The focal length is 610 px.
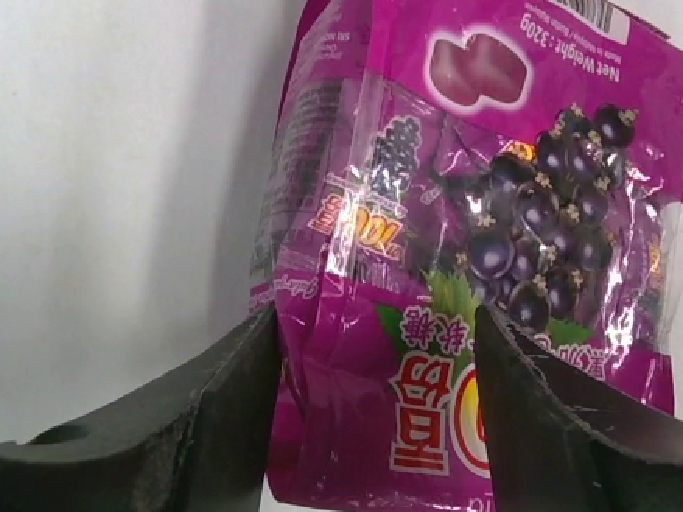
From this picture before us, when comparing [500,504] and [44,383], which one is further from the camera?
[44,383]

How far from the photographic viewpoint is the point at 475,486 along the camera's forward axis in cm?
14.5

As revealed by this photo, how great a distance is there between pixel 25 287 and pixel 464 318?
11.0cm

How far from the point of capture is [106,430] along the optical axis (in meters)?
0.08

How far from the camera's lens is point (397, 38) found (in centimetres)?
14.9

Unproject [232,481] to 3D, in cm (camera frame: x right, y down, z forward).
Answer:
(-1.8, 3.8, 10.4)

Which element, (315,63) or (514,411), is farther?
(315,63)

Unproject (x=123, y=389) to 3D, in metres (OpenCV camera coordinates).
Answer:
(-0.057, 0.035, 0.162)

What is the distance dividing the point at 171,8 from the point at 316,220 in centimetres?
9.7

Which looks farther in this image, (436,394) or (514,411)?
(436,394)

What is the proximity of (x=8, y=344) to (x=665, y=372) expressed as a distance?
7.23 inches

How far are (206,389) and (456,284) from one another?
7.6cm

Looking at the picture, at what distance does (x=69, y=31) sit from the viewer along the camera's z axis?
0.17 meters

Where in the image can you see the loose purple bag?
[501, 215]

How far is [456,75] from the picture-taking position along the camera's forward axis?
15.7 cm

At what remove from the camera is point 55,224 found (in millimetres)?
162

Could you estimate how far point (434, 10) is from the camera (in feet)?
0.51

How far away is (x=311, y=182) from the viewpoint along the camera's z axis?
141mm
